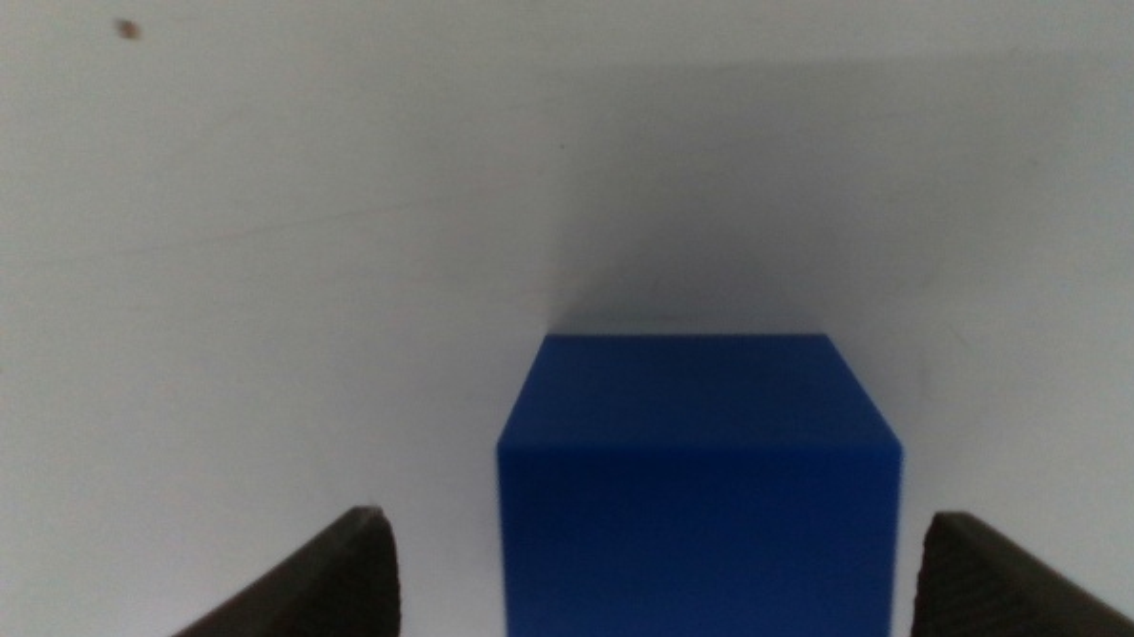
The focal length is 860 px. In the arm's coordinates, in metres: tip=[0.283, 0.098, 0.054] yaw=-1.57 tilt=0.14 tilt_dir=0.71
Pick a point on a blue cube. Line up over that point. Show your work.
Blue cube: pixel (696, 500)
Where the gripper would land: (658, 571)
Gap right in the picture ~ 0.005 m
Gap up in the picture ~ 0.010 m
Picture right, in the arm's axes = (cos(yaw), sin(yaw)) = (cos(-1.57), sin(-1.57)) = (0.001, -1.000)
Picture up, in the arm's axes = (-sin(yaw), cos(yaw)) = (1.000, 0.001)
Move = gap right * picture right + gap up * picture up = 0.005 * (0.001, -1.000) + 0.010 * (1.000, 0.001) = (0.010, -0.005) m
New position = tip + move = (0.283, 0.098) + (0.010, -0.005) = (0.293, 0.093) m
Distance to move = sqrt(0.010**2 + (-0.005)**2) = 0.011 m
Lined up to begin with (within 0.02 m)? 0.011 < 0.02, so yes
